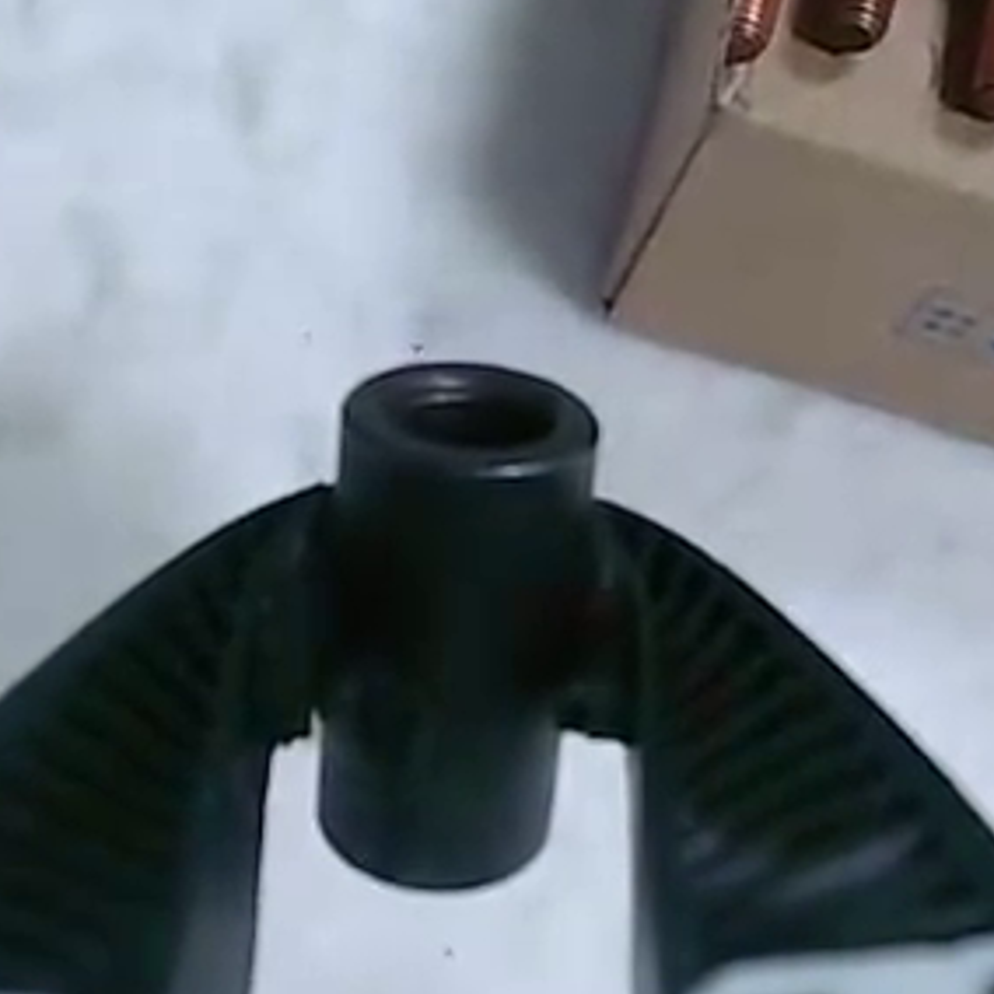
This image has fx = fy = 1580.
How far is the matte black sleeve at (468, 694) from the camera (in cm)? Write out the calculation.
Actual size ≈ 4.3 cm
Edge pixels: (460, 892), (483, 364)
Apparent size = sqrt((483 - 460)^2 + (892 - 364)^2) = 529 px
Distance = focal length * actual size / apparent size = 1580 * 4.3 / 529 = 12.8 cm
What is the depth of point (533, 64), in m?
0.228
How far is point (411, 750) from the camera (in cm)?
12.3
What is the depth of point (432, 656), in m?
0.119
